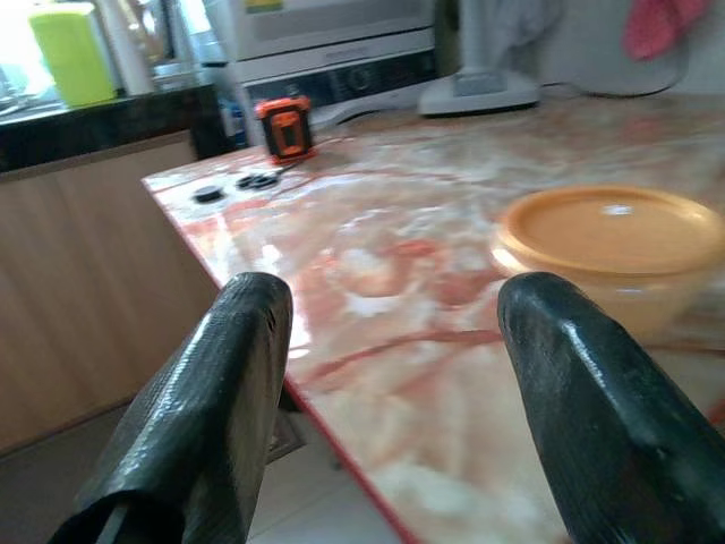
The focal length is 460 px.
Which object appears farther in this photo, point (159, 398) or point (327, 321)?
point (327, 321)

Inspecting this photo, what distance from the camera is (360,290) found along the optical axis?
34.8 centimetres

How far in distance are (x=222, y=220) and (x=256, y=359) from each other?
481mm

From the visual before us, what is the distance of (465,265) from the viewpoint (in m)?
0.359

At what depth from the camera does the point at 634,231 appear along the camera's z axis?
0.892ft

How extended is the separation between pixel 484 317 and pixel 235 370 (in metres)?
0.248

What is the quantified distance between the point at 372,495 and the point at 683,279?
17.8 centimetres

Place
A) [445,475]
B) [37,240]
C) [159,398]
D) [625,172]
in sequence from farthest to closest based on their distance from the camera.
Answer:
[37,240], [625,172], [445,475], [159,398]

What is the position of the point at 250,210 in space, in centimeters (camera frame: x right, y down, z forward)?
(-13.6, -6.9, 54.5)

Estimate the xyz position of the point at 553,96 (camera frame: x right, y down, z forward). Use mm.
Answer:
(353, -323, 864)

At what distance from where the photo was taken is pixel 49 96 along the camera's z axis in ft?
3.536

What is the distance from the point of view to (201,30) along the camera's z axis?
3.593ft

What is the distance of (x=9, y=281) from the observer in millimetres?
1010

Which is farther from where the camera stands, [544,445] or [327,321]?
[327,321]

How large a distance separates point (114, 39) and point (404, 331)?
1078 millimetres

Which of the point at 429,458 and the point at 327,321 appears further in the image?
the point at 327,321

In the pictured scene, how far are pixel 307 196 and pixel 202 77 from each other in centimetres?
74.1

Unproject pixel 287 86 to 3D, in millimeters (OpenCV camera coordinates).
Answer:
(-178, -412, 1043)

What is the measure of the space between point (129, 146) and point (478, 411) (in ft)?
3.430

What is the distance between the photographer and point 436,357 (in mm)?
269

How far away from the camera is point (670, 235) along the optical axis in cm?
25.9

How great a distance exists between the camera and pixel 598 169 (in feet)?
1.635

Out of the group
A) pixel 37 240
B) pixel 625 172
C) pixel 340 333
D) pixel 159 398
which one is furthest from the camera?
pixel 37 240
